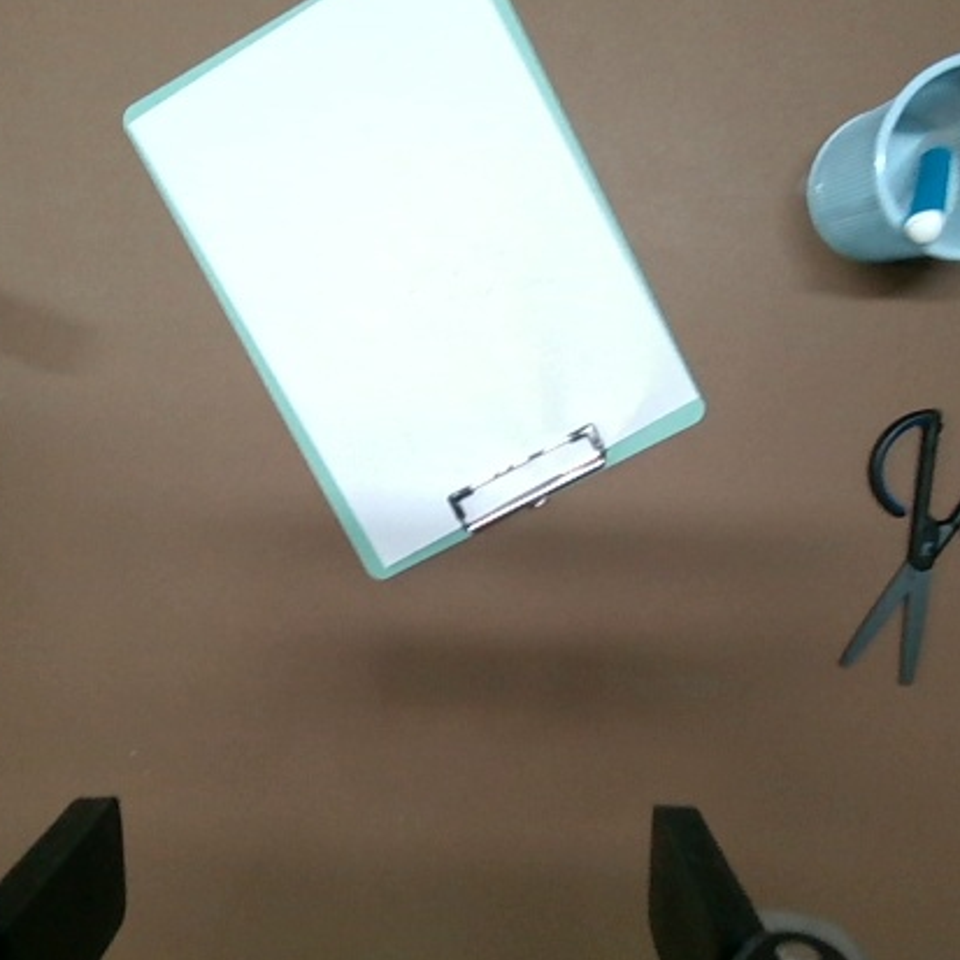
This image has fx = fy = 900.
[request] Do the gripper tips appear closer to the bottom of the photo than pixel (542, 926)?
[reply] no
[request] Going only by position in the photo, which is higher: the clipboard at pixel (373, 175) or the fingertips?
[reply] the clipboard at pixel (373, 175)
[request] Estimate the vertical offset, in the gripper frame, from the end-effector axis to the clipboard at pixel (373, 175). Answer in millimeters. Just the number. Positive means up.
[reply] +202
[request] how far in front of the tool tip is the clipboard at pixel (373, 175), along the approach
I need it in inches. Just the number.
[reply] 14.6
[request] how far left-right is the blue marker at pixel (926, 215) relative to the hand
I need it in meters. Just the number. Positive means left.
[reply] -0.218
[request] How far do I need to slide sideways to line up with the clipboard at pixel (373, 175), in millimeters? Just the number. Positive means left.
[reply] +31
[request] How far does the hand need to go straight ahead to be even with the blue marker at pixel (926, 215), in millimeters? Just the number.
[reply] 241
